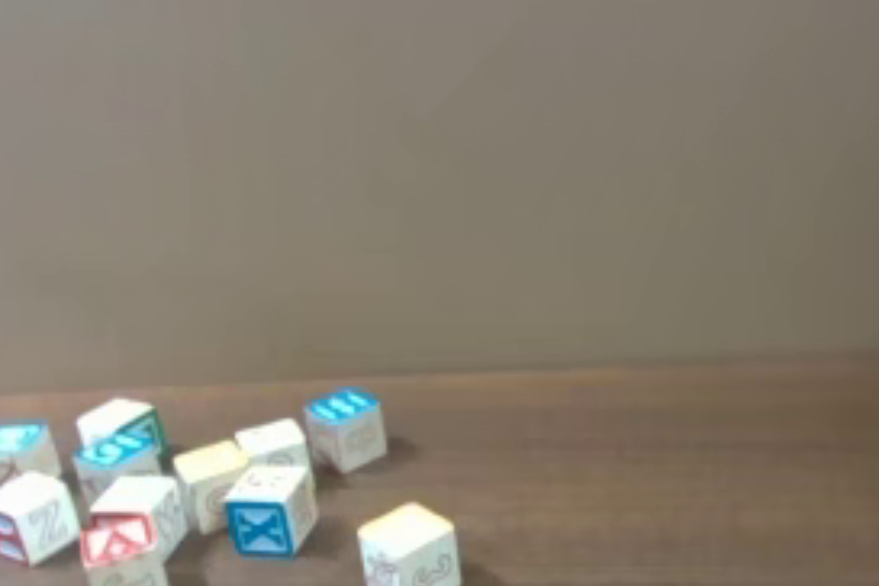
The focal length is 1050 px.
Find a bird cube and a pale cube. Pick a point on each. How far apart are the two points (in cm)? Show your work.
Bird cube: pixel (272, 500), depth ~ 45.7 cm
Pale cube: pixel (207, 468), depth ~ 48.6 cm
Difference across the image ~ 3.8 cm
Depth difference = 48.6 - 45.7 = 2.9 cm
Straight-line distance = sqrt(difference across the image**2 + depth difference**2) = sqrt(3.8**2 + 2.9**2) = 4.8 cm
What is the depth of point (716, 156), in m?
0.571
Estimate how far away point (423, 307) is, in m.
0.629
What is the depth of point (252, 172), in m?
0.600
